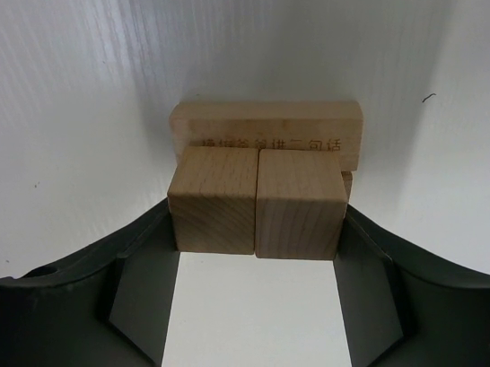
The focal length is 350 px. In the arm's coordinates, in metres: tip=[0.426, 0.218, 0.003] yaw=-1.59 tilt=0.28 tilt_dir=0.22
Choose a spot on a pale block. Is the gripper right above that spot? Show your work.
Pale block: at (213, 187)
Going straight down, the gripper lands at: (253, 207)
Gap right in the image ~ -0.011 m
Gap up in the image ~ 0.026 m
Image right, in the arm's axes = (cos(yaw), sin(yaw)) = (cos(-1.59), sin(-1.59)) = (-0.019, -1.000)
Image up, in the arm's axes = (-sin(yaw), cos(yaw)) = (1.000, -0.019)
Move = gap right * image right + gap up * image up = -0.011 * (-0.019, -1.000) + 0.026 * (1.000, -0.019) = (0.026, 0.011) m
Target = tip + move = (0.426, 0.218) + (0.026, 0.011) = (0.452, 0.229) m
Distance to move = sqrt(0.026**2 + 0.011**2) = 0.028 m
Lined up (within 0.02 m)? 0.028 >= 0.02, so no
